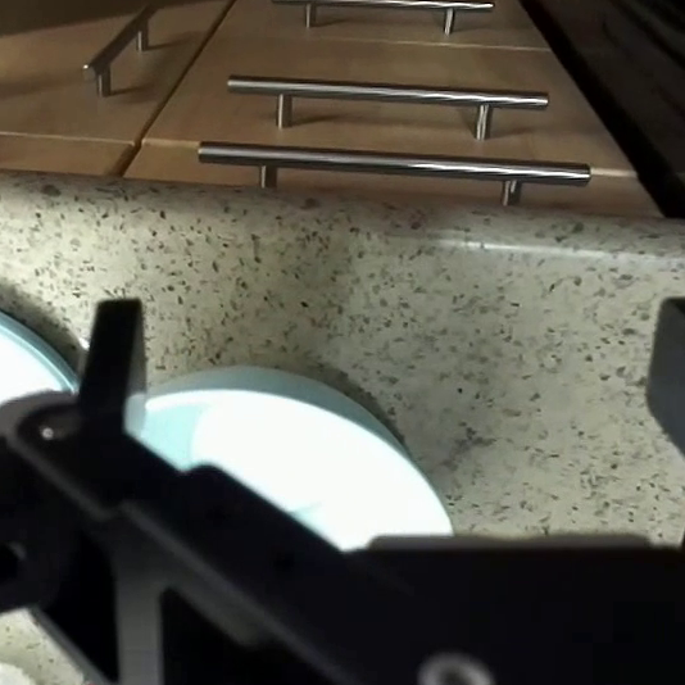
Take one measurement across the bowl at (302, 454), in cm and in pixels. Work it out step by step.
True size ≈ 12.8 cm
Edge pixels: (164, 383), (451, 523)
Size in the image = √((451 − 164)² + (523 − 383)²) = 319 px
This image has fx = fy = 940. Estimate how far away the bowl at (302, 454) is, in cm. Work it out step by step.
Distance = focal length × true size ÷ size in the image = 940 × 12.8 ÷ 319 = 37.7 cm
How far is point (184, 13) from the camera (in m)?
0.923
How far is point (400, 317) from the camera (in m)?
0.433
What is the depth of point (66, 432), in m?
0.114
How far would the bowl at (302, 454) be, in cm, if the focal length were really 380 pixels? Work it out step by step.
Distance = focal length × true size ÷ size in the image = 380 × 12.8 ÷ 319 = 15.2 cm
